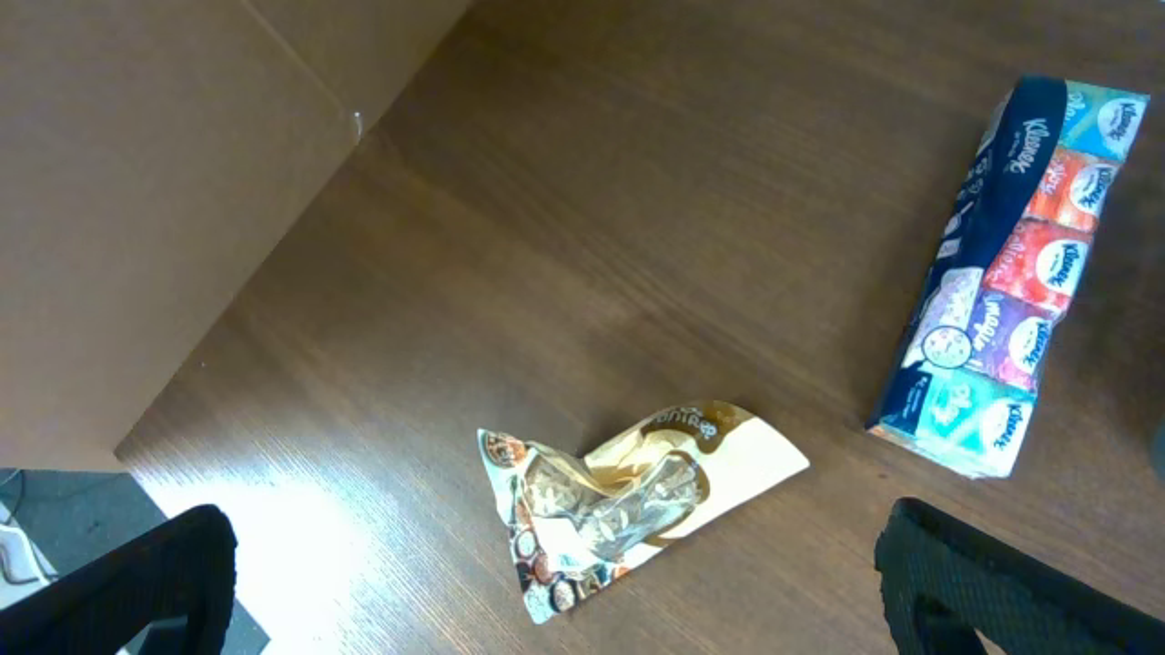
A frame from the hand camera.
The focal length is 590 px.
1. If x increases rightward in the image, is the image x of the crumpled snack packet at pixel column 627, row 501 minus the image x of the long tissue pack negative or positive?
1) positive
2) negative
2) negative
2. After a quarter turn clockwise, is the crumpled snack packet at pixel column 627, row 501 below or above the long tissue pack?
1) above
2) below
1) above
